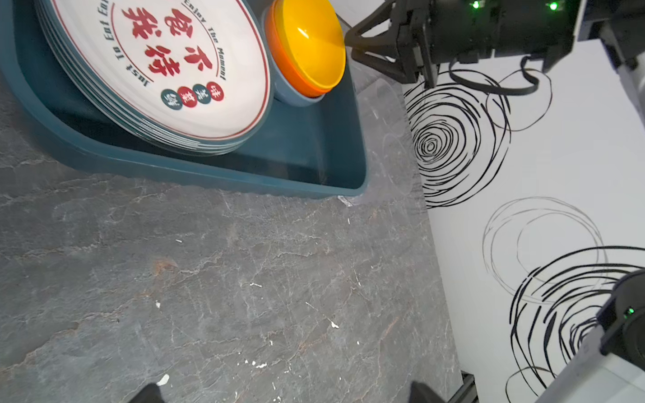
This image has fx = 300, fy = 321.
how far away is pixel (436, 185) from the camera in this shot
80.0 cm.

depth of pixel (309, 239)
39.0 cm.

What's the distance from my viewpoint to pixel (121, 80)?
21.6 cm.

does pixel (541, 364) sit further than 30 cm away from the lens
Yep.

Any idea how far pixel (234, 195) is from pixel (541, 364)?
69.2 cm.

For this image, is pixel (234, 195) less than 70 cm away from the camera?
Yep.

